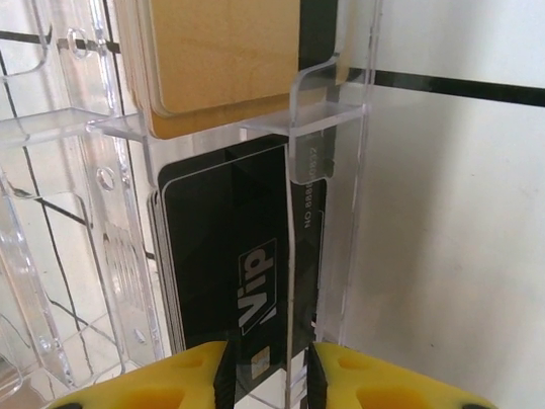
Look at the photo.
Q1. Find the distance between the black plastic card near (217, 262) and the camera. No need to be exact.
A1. 0.10 m

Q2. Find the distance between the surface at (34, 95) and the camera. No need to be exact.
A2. 0.21 m

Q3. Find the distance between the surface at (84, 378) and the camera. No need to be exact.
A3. 0.35 m

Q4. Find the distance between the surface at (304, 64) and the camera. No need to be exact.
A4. 0.10 m

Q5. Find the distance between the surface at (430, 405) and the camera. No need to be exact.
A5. 0.06 m

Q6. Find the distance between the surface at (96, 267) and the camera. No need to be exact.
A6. 0.25 m

